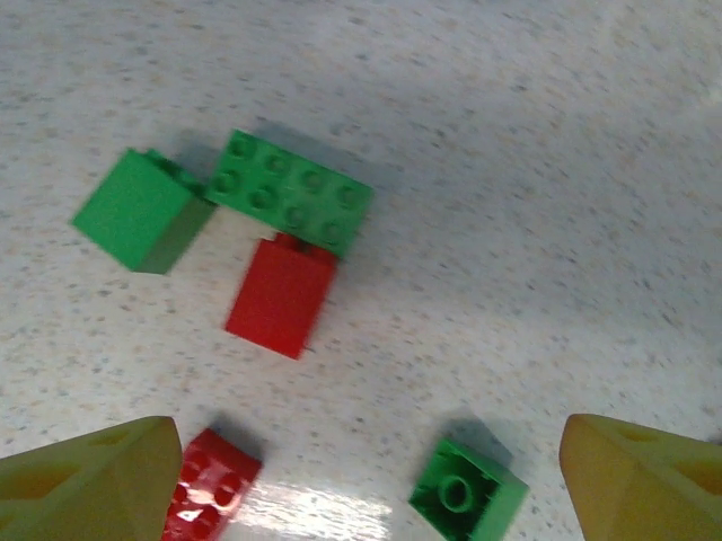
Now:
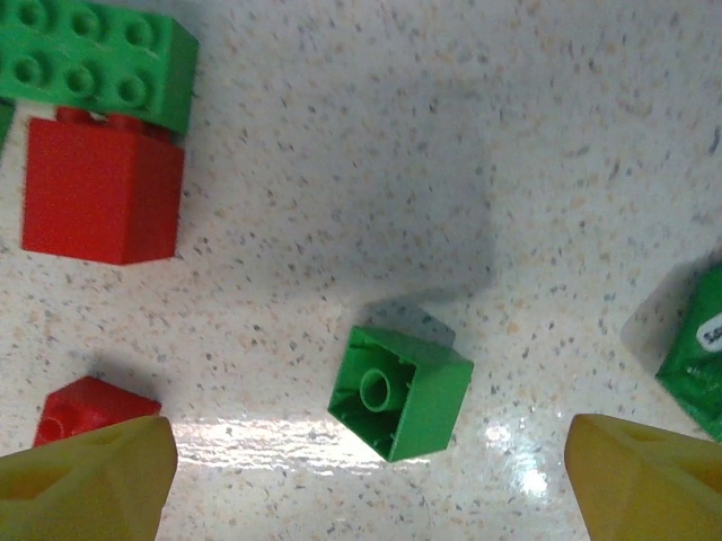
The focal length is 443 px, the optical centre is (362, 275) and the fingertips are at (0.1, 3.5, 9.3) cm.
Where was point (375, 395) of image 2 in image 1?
[454, 497]
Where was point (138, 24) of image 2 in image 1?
[346, 187]
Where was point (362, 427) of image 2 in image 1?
[438, 522]
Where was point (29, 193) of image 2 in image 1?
[242, 290]
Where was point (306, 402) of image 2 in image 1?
[384, 489]
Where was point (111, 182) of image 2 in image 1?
[300, 293]
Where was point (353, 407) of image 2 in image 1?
[430, 503]
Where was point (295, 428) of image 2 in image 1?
[369, 509]
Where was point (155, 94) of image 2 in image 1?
[343, 235]
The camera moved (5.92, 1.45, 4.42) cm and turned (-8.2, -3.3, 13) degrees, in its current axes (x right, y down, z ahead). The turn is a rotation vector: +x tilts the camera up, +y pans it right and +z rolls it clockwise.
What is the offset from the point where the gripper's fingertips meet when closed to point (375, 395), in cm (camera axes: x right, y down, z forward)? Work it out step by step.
Same point in image 1: (454, 497)
Lens distortion: small
With the camera's turn undone = (454, 497) rotated by (8.2, 3.3, -13) degrees = (514, 398)
Disparity in x = 514 - 375 = 139 px
Pixels from centre = 514 - 362 = 152 px
Depth = (focal length × move right - pixels from centre × move ahead) / disparity = (443 × 5.92 - 152 × 4.42) / 139 = (2622.56 - 671.84) / 139 = 1950.72 / 139 = 14.0 cm
Right of the camera = (x - centre x) × depth / focal length = (375 - 362) × 14.0 / 443 = 0.4 cm
Down from the camera = (y - centre y) × depth / focal length = (395 - 275) × 14.0 / 443 = 3.8 cm
From the fingertips = (right, down, depth) - fingertips = (0.4, 3.8, 14.0) - (0.1, 3.5, 9.3) = (0.3, 0.3, 4.7) cm
Between the fingers? no
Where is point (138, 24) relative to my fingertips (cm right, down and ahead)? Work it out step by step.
Same point in image 1: (346, 187)
Lens distortion: small
With the camera's turn undone = (346, 187) rotated by (8.2, 3.3, -13) degrees = (344, 123)
Disparity in x = 344 - 138 = 206 px
Pixels from centre = 344 - 362 = -18 px
Depth = (focal length × move right - pixels from centre × move ahead) / disparity = (443 × 5.92 - (-18) × 4.42) / 206 = (2622.56 - (-79.56)) / 206 = 2702.12 / 206 = 13.1 cm
Right of the camera = (x - centre x) × depth / focal length = (138 - 362) × 13.1 / 443 = -6.6 cm
Down from the camera = (y - centre y) × depth / focal length = (24 - 275) × 13.1 / 443 = -7.4 cm
From the fingertips = (right, down, depth) - fingertips = (-6.6, -7.4, 13.1) - (0.1, 3.5, 9.3) = (-6.7, -10.9, 3.8) cm
Between the fingers? no
